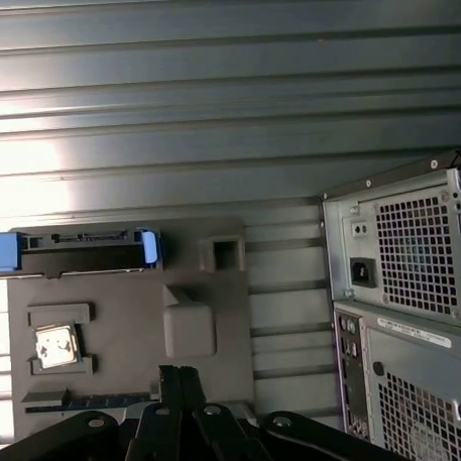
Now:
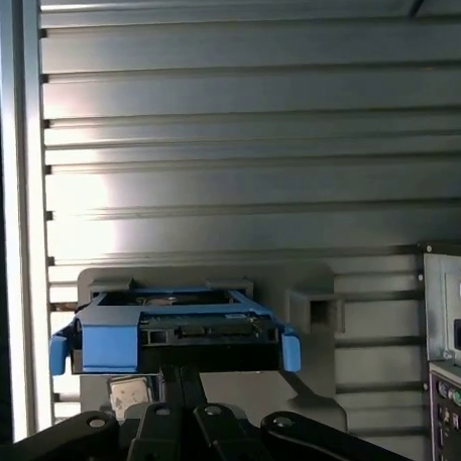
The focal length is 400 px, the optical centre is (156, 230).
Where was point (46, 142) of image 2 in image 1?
out of view
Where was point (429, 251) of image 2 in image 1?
[326, 198]
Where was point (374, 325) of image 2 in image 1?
[285, 271]
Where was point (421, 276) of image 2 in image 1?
[322, 224]
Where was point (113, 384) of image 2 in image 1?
[39, 333]
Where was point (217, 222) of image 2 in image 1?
[136, 181]
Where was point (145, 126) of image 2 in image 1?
[68, 96]
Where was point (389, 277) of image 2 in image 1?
[296, 227]
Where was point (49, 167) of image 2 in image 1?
out of view
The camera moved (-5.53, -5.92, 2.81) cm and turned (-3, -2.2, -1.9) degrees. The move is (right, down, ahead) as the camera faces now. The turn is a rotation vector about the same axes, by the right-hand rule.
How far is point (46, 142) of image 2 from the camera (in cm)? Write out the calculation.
Match in image 1: out of view, so can't triangulate
Estimated depth ≈ 34.5 cm
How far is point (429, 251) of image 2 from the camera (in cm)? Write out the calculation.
Match in image 1: (326, 198)
Lens distortion: small
With the camera's turn undone = (326, 198) rotated by (3, 2.2, 1.9) degrees = (347, 182)
Parallax in x = 347 - 429 = -82 px
Pixels from centre = 347 - 156 = 191 px
Depth = (focal length · move right - pixels from centre · move ahead) / parallax = (400 · (-5.53) - 191 · 2.81) / (-82) = (-2212 - 536.71) / (-82) = -2748.71 / (-82) = 33.5 cm
